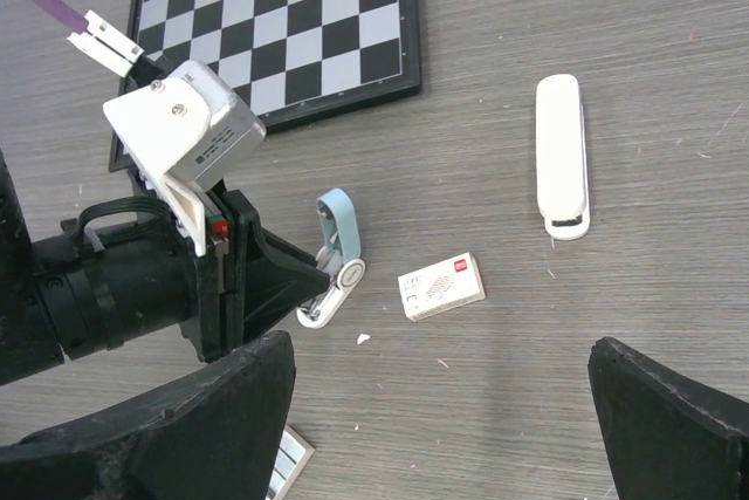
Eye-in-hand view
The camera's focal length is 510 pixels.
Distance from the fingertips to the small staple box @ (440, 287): 19.4 centimetres.
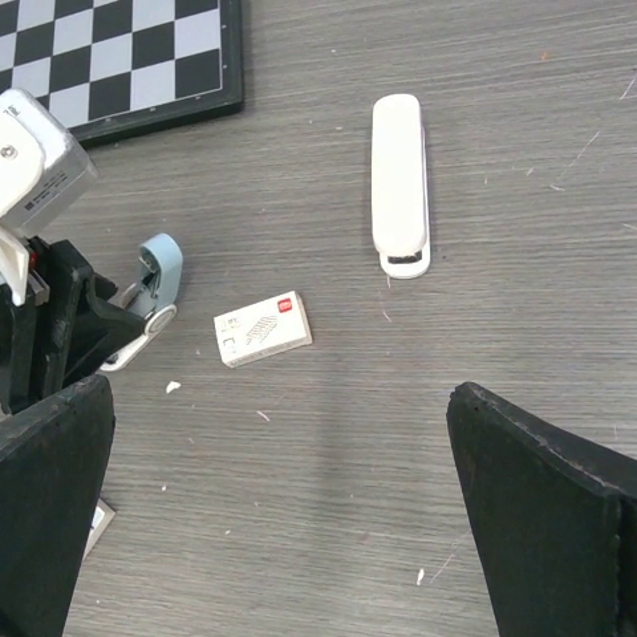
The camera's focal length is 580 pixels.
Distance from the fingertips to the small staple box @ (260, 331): 19.5 centimetres.
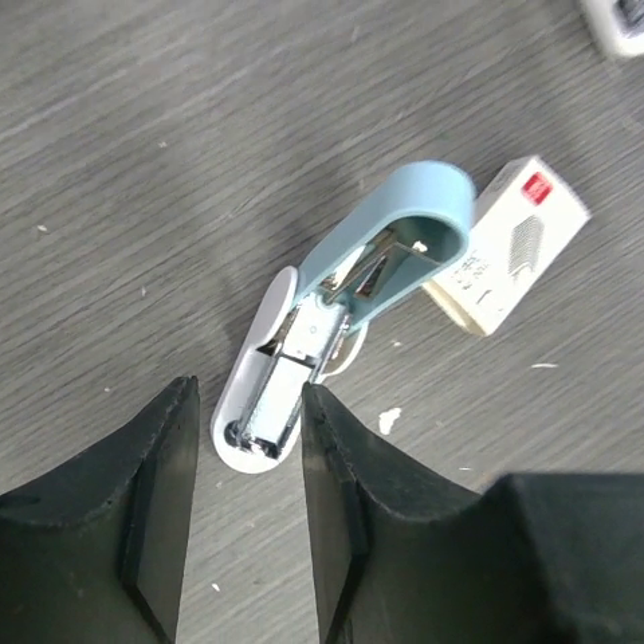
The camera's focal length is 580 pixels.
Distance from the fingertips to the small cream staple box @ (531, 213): 11.4 centimetres.
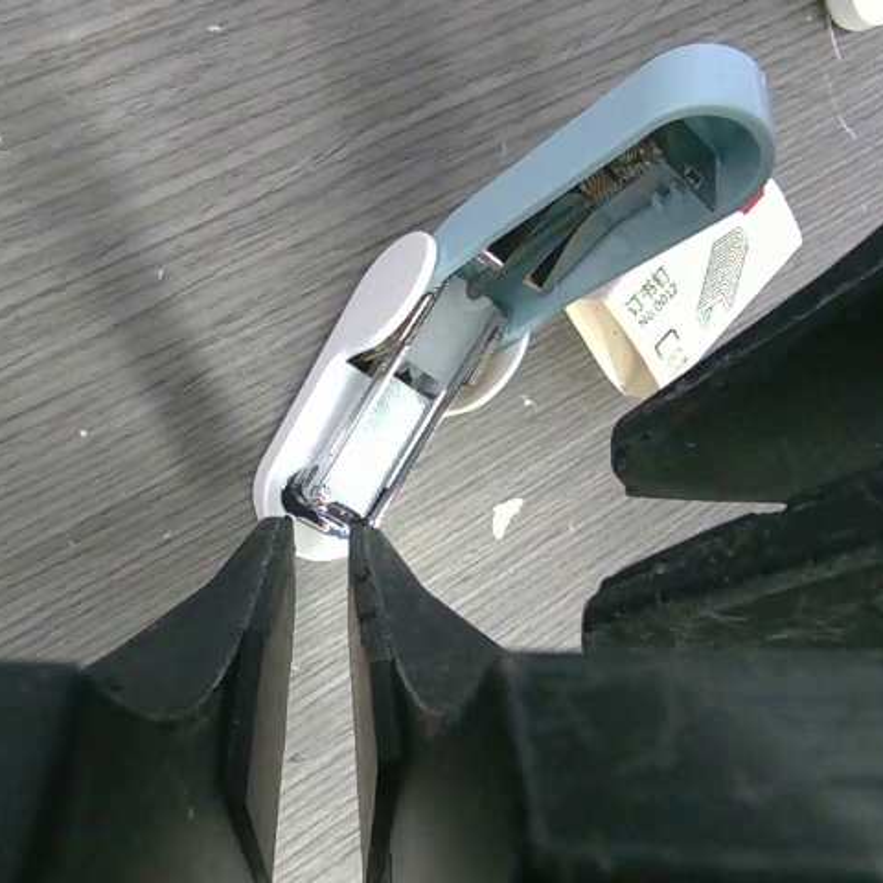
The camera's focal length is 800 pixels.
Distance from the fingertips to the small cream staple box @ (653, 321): 8.9 centimetres.
